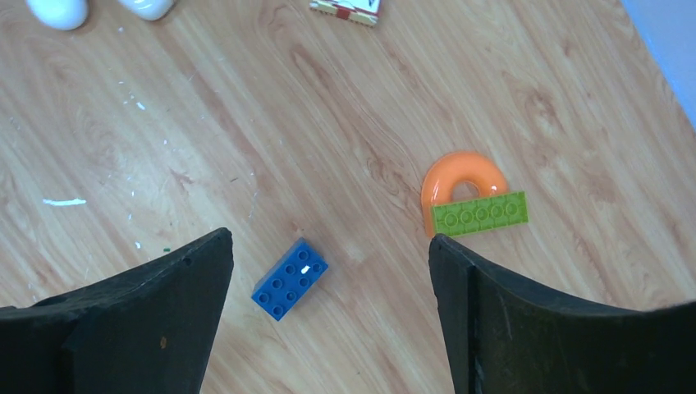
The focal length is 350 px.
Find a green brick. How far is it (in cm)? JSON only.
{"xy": [462, 217], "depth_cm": 33.6}
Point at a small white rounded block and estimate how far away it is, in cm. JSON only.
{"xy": [66, 20], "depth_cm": 29.4}
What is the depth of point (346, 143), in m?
0.347
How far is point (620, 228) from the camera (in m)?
0.397
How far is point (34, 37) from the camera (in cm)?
30.4
